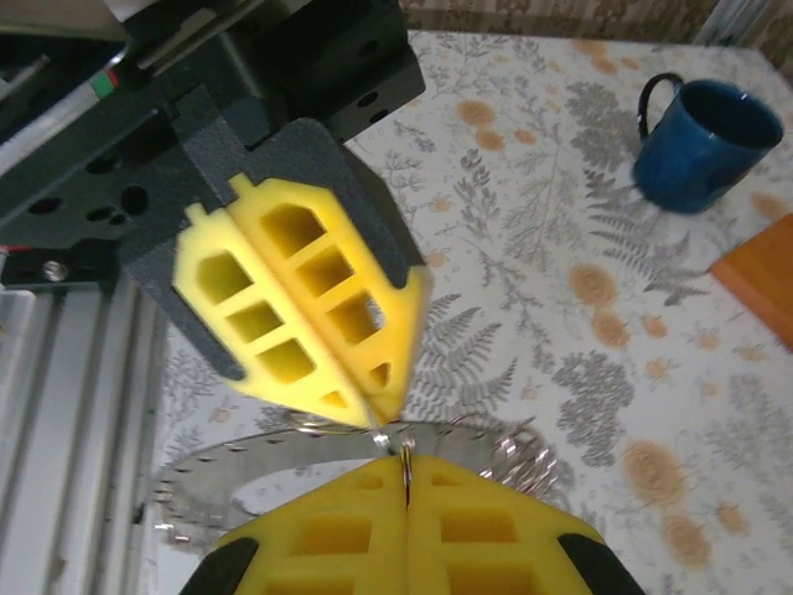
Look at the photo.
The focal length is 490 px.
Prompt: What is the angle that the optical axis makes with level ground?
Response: approximately 58 deg

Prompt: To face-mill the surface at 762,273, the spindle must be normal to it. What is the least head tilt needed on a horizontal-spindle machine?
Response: approximately 90 deg

